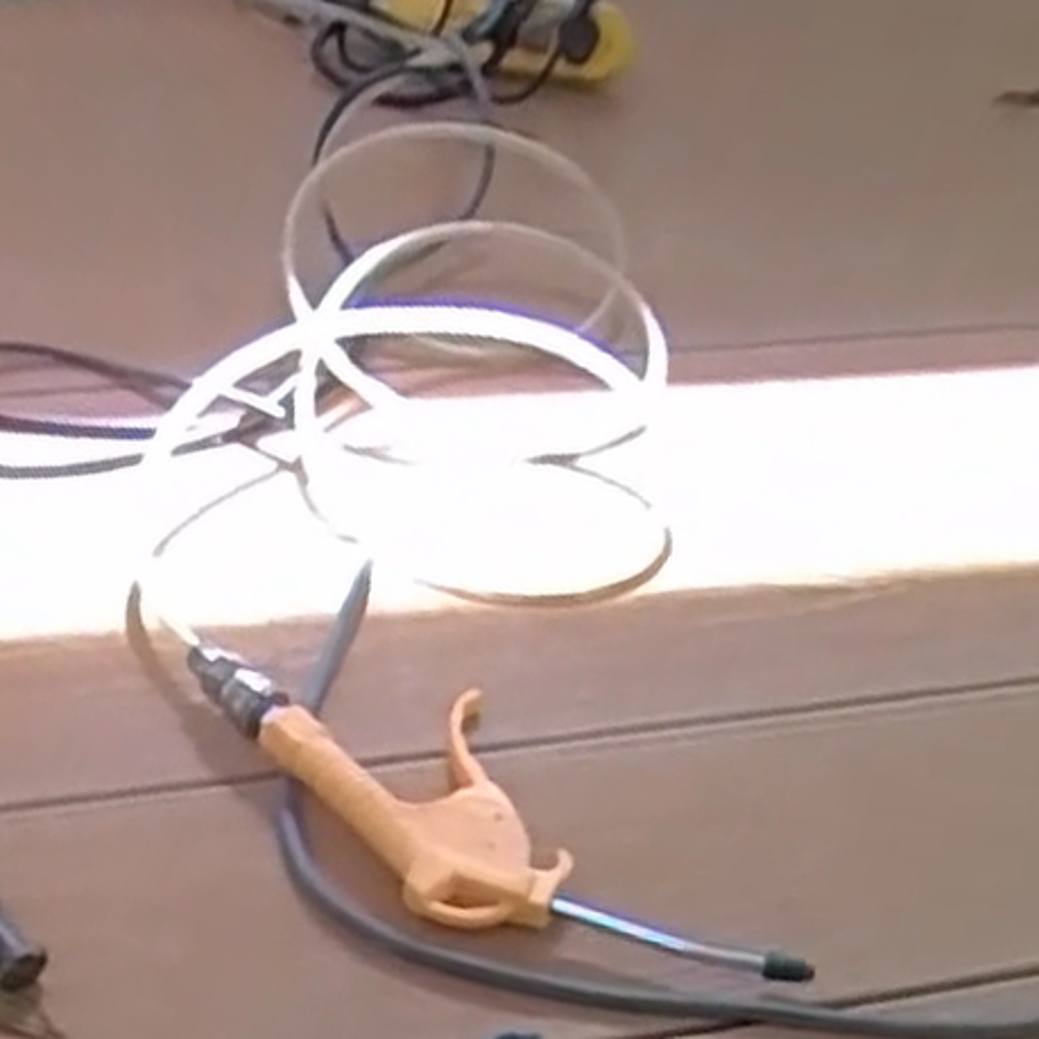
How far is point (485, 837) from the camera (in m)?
0.619
